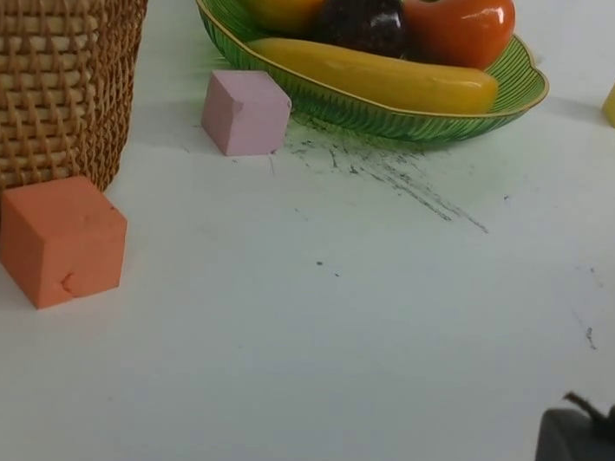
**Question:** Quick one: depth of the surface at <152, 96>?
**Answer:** roughly 46.0 cm

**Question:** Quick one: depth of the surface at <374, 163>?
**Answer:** roughly 47.1 cm

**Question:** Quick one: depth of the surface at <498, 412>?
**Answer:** roughly 33.0 cm

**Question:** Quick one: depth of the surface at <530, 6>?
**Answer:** roughly 83.9 cm

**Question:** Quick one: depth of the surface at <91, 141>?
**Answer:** roughly 31.7 cm

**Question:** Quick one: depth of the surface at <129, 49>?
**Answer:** roughly 32.6 cm

